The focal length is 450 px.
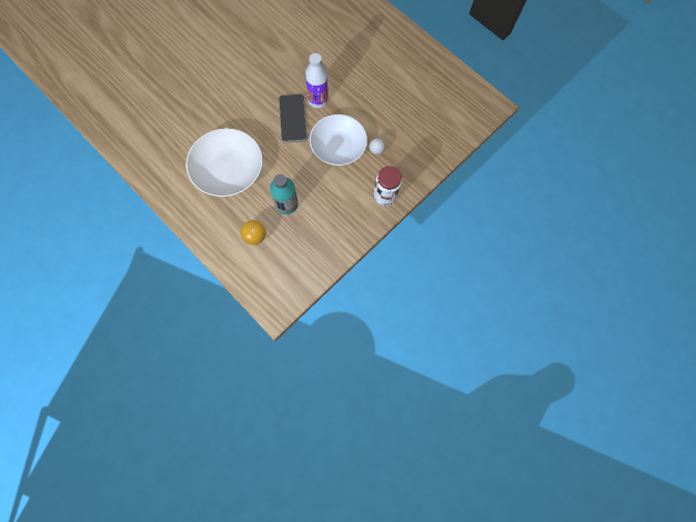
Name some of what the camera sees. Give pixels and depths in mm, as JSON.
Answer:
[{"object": "bottle", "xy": [284, 194], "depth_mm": 1054}, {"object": "jar", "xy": [387, 186], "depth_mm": 1061}, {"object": "bowl", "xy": [223, 162], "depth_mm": 1185}]

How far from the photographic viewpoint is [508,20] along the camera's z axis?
1.950 meters

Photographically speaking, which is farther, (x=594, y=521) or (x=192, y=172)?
(x=594, y=521)

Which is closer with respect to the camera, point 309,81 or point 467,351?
point 309,81

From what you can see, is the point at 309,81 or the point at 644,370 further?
the point at 644,370

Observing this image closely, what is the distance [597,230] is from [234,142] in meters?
1.458

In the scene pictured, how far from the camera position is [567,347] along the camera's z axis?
1676 millimetres

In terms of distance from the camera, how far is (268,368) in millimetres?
1633

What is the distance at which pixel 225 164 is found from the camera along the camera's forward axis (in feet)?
3.883

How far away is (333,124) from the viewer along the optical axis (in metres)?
1.213

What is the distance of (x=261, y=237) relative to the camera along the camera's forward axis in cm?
109.1

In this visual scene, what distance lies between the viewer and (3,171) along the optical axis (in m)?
1.826

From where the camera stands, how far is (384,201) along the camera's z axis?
1136 millimetres

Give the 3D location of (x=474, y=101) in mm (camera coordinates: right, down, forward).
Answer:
(354, -446, 1257)

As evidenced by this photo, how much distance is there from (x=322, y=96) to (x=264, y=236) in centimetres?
41.3

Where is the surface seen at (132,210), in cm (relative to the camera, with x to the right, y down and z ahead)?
(-86.2, -20.2, 179.1)

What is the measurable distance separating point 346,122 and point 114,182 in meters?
1.128

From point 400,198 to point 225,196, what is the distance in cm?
44.4
